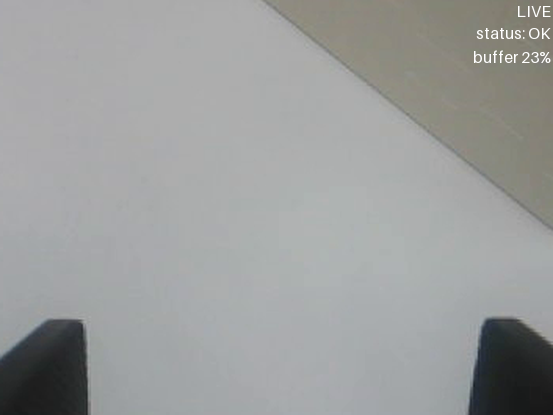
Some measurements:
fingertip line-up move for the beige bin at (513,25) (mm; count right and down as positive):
[111, -7]
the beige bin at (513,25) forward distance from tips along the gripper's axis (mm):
252
